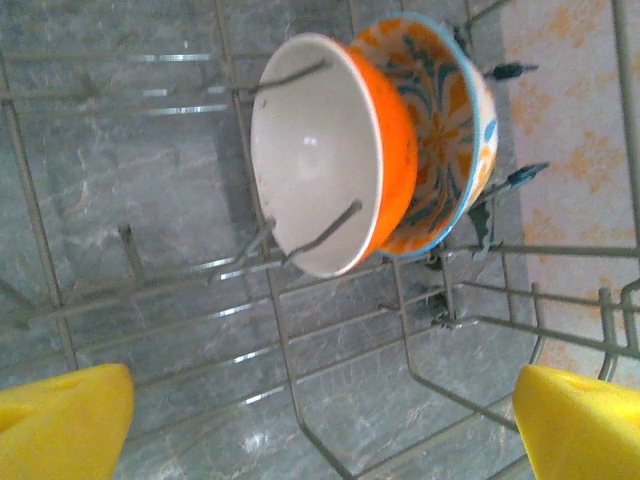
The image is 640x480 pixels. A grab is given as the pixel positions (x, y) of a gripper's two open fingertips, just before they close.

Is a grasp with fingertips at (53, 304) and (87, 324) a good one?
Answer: No

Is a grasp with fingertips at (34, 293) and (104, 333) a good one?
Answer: Yes

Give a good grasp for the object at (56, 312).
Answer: [[24, 325], [92, 254]]

